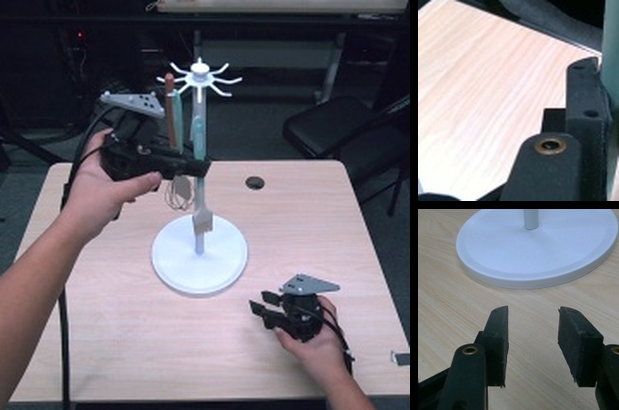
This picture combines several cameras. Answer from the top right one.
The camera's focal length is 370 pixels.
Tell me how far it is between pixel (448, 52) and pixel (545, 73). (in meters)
That's roughly 0.153 meters.
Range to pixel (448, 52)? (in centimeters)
About 59.8 centimeters.
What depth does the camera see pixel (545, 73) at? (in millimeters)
Close to 576 millimeters.
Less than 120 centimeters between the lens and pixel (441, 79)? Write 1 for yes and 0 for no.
1
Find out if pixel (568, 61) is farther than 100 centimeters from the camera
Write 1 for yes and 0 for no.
0
